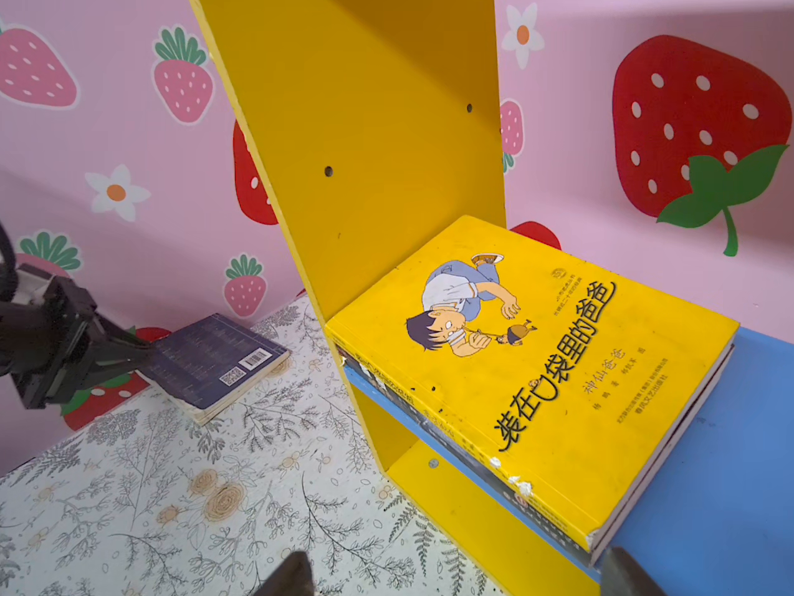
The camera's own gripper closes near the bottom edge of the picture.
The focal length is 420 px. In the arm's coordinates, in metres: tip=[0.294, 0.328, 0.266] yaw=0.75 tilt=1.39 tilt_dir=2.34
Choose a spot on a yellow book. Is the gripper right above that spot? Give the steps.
Yellow book: pixel (533, 360)
Where the gripper would land: below the picture
Gap right in the picture ~ 0.038 m
Gap up in the picture ~ 0.134 m
Picture right, in the arm's axes = (cos(yaw), sin(yaw)) = (cos(0.75), sin(0.75)) = (0.732, 0.682)
Picture up, in the arm's axes = (-sin(yaw), cos(yaw)) = (-0.682, 0.732)
Move = gap right * picture right + gap up * picture up = 0.038 * (0.732, 0.682) + 0.134 * (-0.682, 0.732) = (-0.064, 0.124) m
Goal = tip + move = (0.294, 0.328) + (-0.064, 0.124) = (0.230, 0.452) m
Distance to move = sqrt((-0.064)**2 + 0.124**2) = 0.140 m
Lined up (within 0.02 m)? 0.140 >= 0.02, so no
